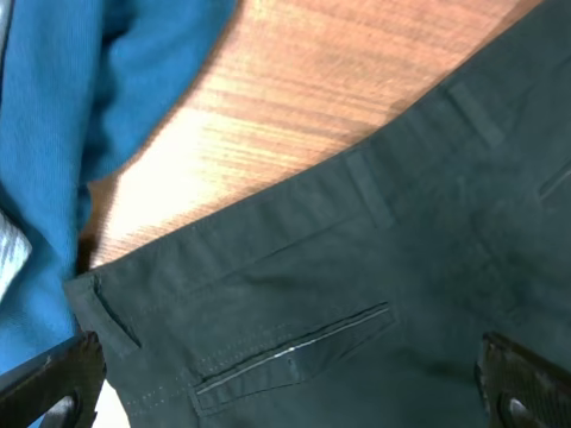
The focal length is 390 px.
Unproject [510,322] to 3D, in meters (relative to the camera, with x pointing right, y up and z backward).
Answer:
(0.147, -0.071, -0.246)

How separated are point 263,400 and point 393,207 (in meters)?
0.144

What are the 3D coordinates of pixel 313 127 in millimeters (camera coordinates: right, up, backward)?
(17, 51, -226)

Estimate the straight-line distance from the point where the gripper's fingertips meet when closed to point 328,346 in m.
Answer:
0.155

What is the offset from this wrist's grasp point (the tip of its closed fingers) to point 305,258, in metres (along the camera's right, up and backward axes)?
(0.011, 0.007, -0.140)

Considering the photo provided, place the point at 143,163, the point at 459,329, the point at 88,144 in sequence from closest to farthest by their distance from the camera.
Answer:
the point at 88,144, the point at 143,163, the point at 459,329

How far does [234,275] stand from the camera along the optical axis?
23.1cm

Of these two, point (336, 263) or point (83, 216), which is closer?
point (83, 216)

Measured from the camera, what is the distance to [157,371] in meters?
0.230

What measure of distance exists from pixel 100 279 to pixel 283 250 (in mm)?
106

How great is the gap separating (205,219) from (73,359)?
5.74 inches

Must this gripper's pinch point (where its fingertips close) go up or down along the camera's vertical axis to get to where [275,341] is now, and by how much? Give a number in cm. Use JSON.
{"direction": "down", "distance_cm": 4.4}

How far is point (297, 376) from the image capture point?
9.41 inches

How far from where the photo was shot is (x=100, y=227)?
0.735 ft

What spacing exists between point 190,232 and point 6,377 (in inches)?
6.20

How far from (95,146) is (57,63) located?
0.137ft

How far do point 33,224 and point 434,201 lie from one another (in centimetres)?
22.2

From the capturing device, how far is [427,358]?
0.244 metres

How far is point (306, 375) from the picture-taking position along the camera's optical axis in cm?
23.9

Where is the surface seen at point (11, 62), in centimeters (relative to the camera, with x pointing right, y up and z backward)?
(-12.3, 6.8, -17.4)

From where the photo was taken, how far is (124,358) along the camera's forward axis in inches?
8.95

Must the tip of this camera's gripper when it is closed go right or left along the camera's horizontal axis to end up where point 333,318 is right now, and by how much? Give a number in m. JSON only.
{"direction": "right", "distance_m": 0.029}

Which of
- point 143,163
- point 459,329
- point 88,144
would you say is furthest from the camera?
point 459,329

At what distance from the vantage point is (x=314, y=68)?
0.726 feet

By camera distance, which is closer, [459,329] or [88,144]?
[88,144]

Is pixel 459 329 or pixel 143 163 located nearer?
pixel 143 163

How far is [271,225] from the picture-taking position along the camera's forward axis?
0.755ft
